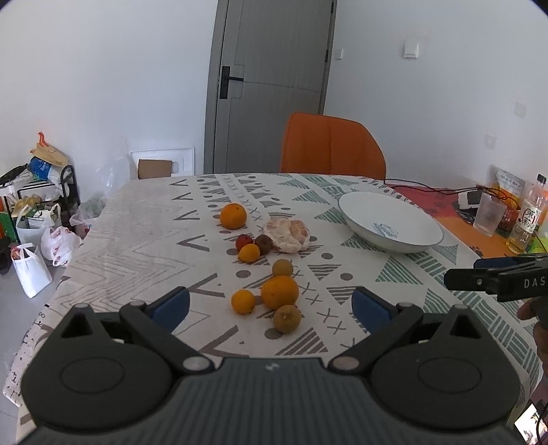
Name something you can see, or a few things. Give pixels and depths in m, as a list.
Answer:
- empty white bowl (390, 221): 0.468 m
- plastic cup (489, 213): 0.495 m
- grey door (271, 82): 1.589 m

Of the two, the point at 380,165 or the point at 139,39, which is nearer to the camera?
the point at 380,165

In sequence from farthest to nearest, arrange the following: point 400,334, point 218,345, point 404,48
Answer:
point 404,48 > point 218,345 > point 400,334

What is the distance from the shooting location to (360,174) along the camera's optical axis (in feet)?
3.24

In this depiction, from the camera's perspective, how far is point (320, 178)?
0.67 meters

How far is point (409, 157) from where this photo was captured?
3.633 ft

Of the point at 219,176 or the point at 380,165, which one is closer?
the point at 219,176

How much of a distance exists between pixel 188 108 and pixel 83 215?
3.269 feet

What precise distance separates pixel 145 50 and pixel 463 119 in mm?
1819

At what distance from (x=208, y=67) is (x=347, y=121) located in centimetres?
106.2

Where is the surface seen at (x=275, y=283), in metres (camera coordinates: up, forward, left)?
(-0.054, 0.253, -0.003)

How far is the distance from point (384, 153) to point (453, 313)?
1.39m

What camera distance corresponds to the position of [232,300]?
9.71 inches

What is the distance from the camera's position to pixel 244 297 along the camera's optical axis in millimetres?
246

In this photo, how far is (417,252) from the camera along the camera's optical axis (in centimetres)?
35.6

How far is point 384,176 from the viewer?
971mm

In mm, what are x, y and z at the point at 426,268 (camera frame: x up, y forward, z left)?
(-63, 350, -245)

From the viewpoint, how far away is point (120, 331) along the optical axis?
0.264ft
